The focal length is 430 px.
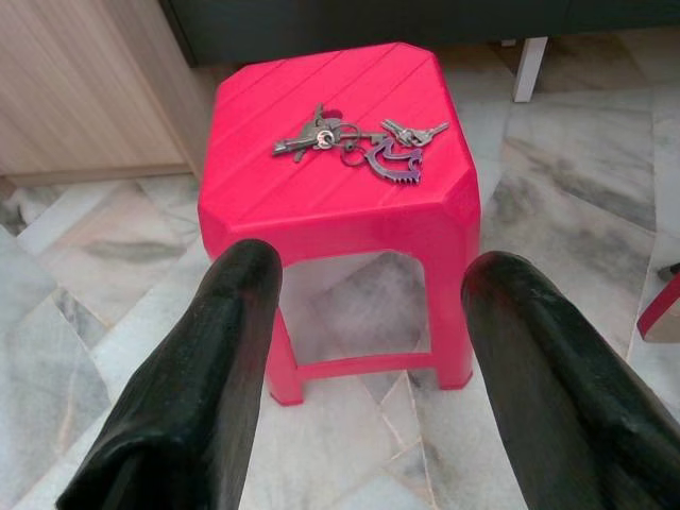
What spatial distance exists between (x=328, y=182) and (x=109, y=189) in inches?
35.72

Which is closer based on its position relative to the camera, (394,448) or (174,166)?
(394,448)

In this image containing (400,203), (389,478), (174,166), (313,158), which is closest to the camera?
(400,203)

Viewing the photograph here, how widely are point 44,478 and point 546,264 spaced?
97.9 centimetres

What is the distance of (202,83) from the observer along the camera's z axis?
1.012m

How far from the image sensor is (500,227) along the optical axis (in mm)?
894

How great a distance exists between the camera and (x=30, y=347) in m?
0.879

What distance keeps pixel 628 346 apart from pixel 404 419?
0.397 metres

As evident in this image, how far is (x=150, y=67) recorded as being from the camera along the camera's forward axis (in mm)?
820

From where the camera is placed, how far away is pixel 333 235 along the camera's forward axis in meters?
0.396

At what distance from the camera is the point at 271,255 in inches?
3.96

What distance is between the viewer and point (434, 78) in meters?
0.478

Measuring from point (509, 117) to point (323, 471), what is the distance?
0.889 m

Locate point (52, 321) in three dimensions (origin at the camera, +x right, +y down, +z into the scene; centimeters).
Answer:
(-61.4, 14.4, 90.6)

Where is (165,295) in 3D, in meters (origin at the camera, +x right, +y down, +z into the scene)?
(-0.372, 0.089, 0.899)

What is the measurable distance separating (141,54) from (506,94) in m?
0.846

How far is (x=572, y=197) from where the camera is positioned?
908 millimetres

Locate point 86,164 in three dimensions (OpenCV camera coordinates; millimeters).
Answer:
(-600, -207, 1002)

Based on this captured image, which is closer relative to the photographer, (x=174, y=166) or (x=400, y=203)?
(x=400, y=203)

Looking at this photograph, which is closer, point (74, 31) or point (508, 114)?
point (74, 31)

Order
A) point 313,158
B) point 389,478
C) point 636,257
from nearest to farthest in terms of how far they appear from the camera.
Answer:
point 313,158 → point 389,478 → point 636,257

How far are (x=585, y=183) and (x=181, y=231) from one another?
895 millimetres

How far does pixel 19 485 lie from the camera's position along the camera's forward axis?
736 millimetres
